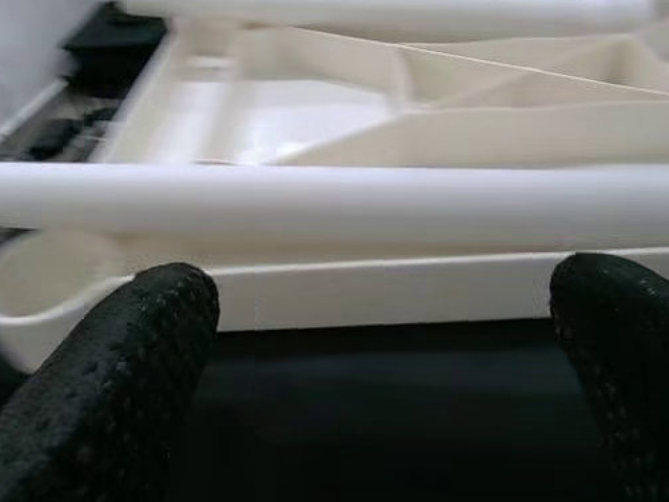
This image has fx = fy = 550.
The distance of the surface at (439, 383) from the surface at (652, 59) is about 26.9 cm.
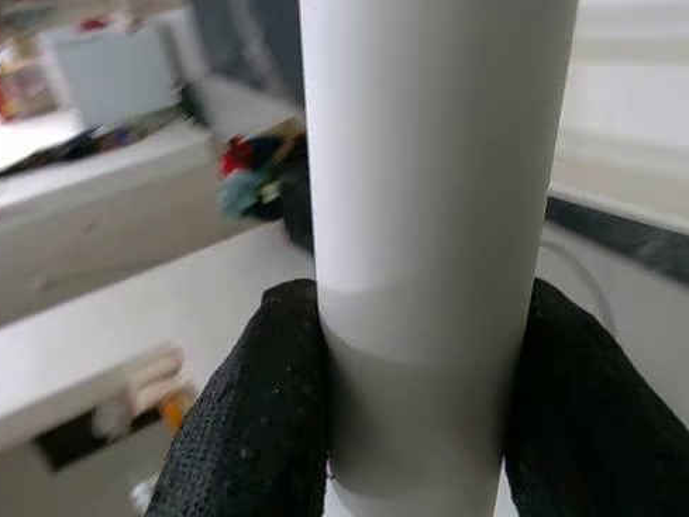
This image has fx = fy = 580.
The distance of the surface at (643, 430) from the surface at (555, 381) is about 1.1 cm.
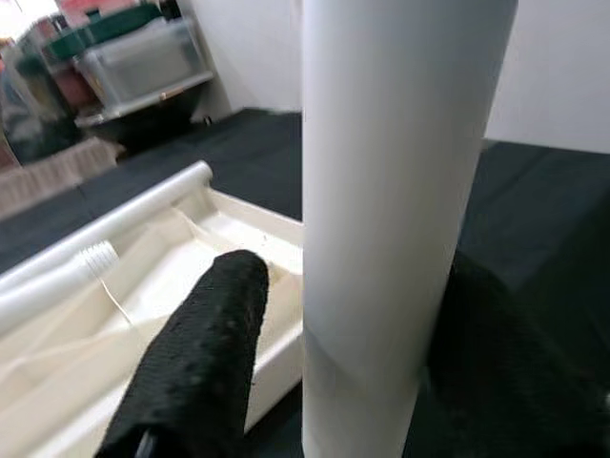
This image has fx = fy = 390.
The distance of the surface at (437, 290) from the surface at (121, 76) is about 93.5 cm.
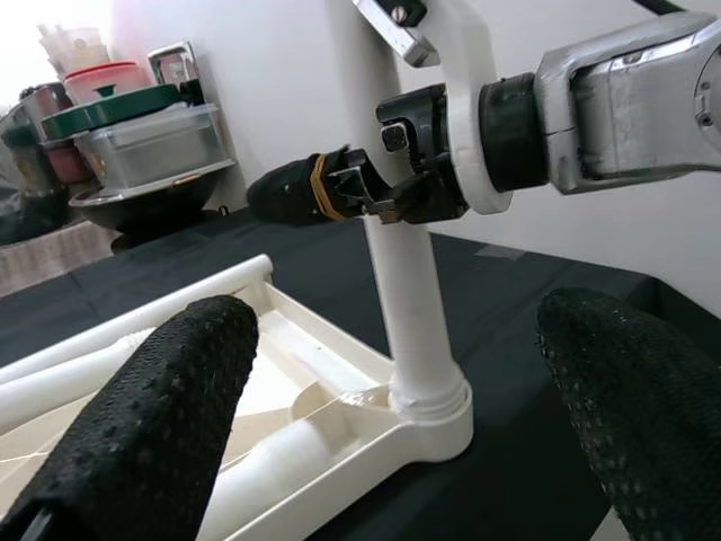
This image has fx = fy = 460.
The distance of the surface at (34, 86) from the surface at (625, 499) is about 140.1 cm.
